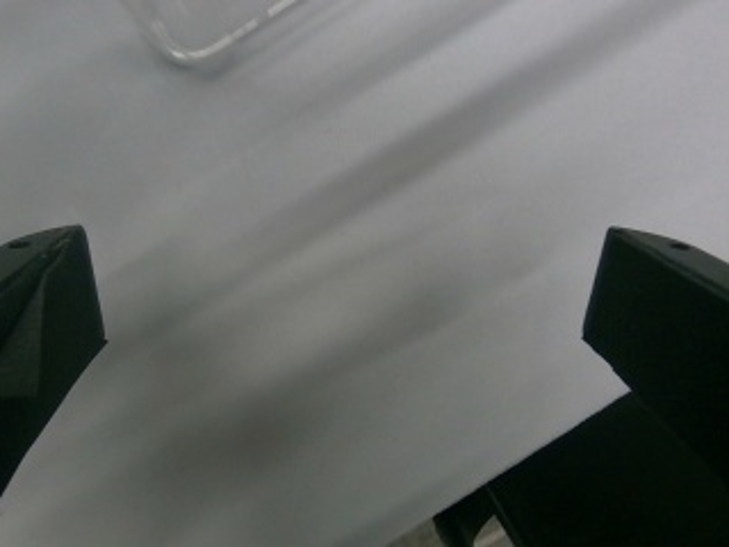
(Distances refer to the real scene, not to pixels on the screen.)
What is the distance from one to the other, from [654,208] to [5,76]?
0.147m

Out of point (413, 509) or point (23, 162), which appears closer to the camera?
point (23, 162)

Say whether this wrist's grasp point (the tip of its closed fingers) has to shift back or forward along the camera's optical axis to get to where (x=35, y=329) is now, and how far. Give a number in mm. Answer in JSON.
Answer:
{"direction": "back", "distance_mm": 43}

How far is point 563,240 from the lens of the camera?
12.4 cm

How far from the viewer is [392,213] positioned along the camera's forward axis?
113mm

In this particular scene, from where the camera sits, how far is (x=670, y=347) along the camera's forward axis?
3.10 inches

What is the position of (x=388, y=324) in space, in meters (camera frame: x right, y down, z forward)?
(0.005, 0.012, 0.118)

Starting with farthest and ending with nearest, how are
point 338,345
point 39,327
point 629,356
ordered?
1. point 338,345
2. point 629,356
3. point 39,327

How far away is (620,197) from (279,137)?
0.272 ft

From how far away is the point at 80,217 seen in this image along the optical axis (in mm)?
98

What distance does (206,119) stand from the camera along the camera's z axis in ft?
0.329

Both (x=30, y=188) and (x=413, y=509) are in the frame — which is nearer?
(x=30, y=188)

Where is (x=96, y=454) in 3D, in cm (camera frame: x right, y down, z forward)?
(-6.2, 4.2, 10.8)

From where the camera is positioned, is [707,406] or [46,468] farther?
[46,468]

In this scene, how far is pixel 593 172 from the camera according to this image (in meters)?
0.122

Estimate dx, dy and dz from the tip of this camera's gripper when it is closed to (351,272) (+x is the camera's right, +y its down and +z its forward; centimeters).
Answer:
(0.2, 0.4, 0.6)

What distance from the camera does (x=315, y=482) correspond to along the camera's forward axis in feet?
0.400

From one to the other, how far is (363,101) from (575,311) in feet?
0.241

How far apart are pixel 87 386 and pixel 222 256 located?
1.65 inches

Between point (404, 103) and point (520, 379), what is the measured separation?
0.073 metres

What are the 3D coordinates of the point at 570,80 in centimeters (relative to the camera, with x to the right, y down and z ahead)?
(4.6, -4.4, 11.6)

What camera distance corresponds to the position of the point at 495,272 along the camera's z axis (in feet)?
0.398

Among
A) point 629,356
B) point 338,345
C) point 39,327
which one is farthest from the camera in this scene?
point 338,345

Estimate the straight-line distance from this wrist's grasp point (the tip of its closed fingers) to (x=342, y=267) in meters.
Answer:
0.006

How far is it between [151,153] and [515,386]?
0.336 ft

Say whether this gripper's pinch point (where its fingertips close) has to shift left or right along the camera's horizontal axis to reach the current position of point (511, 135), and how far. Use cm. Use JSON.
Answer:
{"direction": "right", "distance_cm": 3.8}

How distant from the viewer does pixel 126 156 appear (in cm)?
9.8
